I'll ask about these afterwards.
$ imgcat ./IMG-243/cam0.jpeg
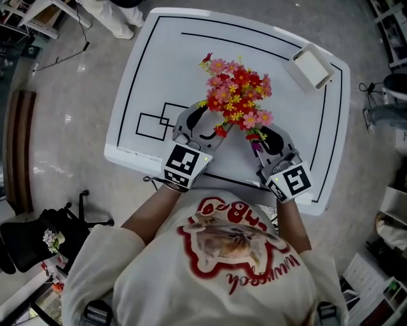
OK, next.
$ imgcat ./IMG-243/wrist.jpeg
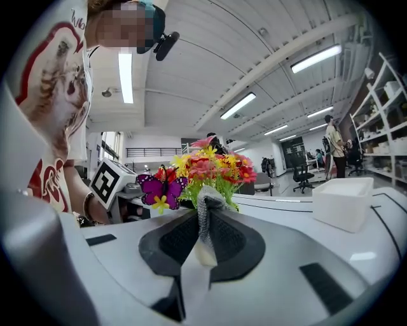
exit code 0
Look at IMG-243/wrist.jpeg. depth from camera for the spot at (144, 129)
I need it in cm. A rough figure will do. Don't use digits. Three hundred ten centimetres.
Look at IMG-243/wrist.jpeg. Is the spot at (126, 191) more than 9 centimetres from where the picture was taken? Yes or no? Yes.
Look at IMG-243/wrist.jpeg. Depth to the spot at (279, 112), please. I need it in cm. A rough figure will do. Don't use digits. Three hundred sixteen centimetres.
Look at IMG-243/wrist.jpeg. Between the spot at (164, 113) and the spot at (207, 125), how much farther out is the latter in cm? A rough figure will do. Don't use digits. One hundred twenty-seven centimetres.
